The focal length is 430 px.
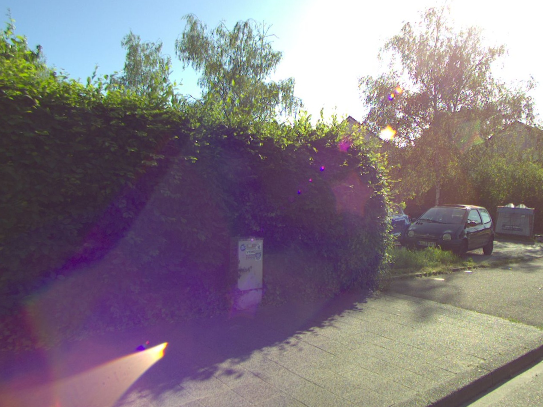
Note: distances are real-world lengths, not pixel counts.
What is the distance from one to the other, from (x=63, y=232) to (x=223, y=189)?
76.1 inches

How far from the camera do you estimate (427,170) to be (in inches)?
947

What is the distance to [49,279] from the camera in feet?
14.5

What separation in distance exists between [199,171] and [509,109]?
71.8 feet

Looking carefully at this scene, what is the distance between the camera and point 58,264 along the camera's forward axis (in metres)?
4.76

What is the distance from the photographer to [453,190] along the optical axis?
85.8ft

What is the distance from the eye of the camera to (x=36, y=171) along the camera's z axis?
13.2ft

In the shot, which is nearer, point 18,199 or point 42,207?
point 18,199

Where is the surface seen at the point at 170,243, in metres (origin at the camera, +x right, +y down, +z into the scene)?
(-1.29, 0.49, 5.42)

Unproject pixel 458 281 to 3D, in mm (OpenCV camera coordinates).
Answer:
(3452, 1388, 7816)

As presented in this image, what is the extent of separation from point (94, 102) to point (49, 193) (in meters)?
1.22

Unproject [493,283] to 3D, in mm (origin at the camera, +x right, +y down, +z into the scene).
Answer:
(4064, 1414, 7784)

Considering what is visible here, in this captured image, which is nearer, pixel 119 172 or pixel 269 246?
pixel 119 172

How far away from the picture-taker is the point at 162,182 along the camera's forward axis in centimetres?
469

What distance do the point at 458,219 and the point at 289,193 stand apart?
7.72 meters

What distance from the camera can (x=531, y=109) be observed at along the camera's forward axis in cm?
2353

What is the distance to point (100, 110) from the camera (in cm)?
459

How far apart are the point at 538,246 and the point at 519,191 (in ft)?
38.0

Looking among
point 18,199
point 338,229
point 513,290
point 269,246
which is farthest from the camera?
point 513,290

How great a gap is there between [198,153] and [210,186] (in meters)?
0.40

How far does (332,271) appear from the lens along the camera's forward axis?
21.6ft

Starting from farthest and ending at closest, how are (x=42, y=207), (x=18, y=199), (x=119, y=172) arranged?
(x=119, y=172) → (x=42, y=207) → (x=18, y=199)

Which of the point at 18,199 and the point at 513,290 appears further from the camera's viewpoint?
the point at 513,290
